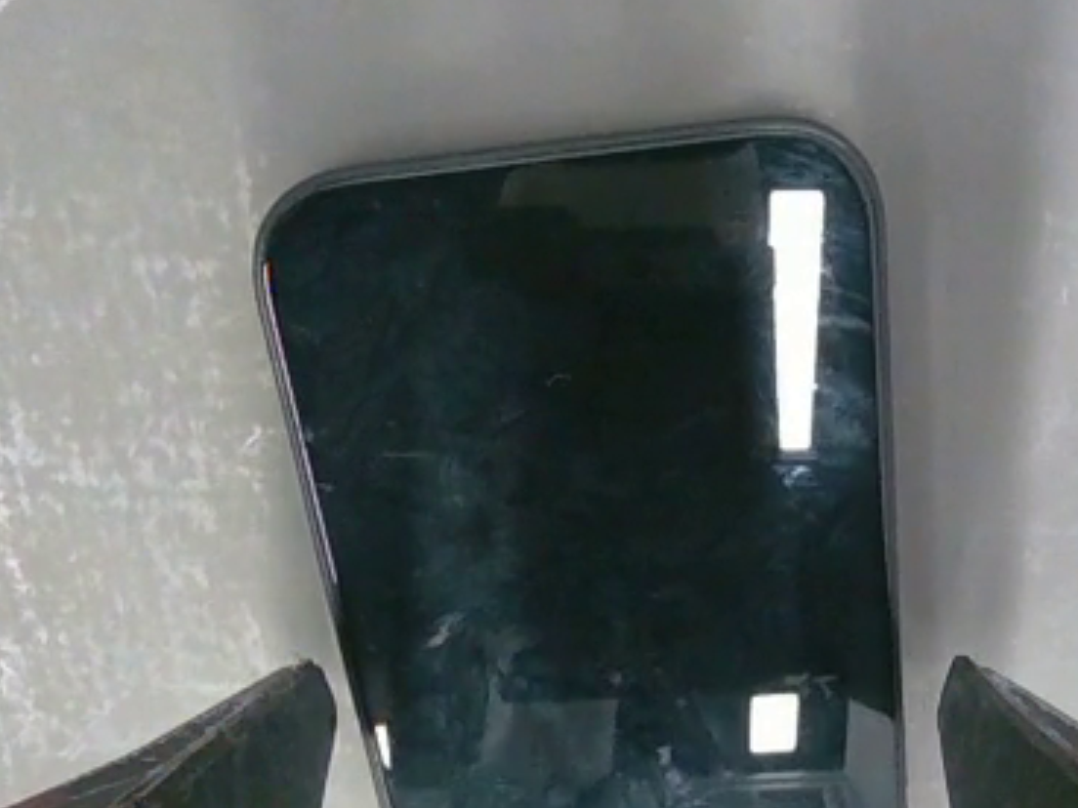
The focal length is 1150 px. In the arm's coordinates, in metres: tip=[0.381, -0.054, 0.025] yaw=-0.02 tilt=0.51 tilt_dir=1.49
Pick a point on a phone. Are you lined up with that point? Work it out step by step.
Phone: pixel (584, 393)
Going straight down, the gripper lands at: (635, 680)
Offset right in the picture ≈ -0.006 m
Offset up in the picture ≈ 0.039 m
Picture right, in the arm's axes = (cos(yaw), sin(yaw)) = (cos(-0.02), sin(-0.02)) = (1.000, -0.020)
Picture up, in the arm's axes = (-sin(yaw), cos(yaw)) = (0.020, 1.000)
Move = offset right × picture right + offset up × picture up = -0.006 × (1.000, -0.020) + 0.039 × (0.020, 1.000) = (-0.005, 0.039) m
Target = tip + move = (0.381, -0.054) + (-0.005, 0.039) = (0.376, -0.015) m
Distance to move = √((-0.005)² + 0.039²) = 0.039 m
Lined up (within 0.02 m)? 0.039 ≥ 0.02, so no
